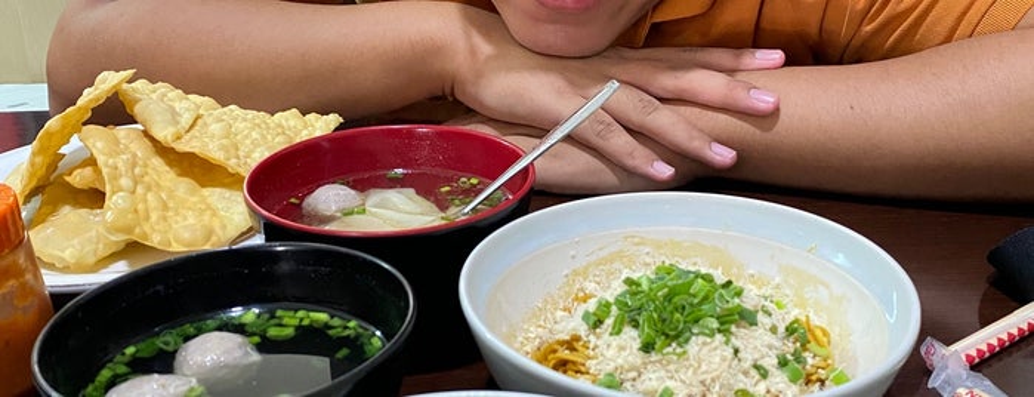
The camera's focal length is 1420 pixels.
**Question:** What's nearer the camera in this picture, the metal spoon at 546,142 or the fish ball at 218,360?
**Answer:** The fish ball.

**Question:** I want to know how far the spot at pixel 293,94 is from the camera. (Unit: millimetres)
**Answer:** 808mm.

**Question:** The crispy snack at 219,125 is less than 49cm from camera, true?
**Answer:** No.

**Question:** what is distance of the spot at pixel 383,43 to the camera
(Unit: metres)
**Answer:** 0.786m.

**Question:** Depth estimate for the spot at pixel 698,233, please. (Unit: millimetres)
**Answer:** 622mm.

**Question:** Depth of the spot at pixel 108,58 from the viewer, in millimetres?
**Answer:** 822mm.

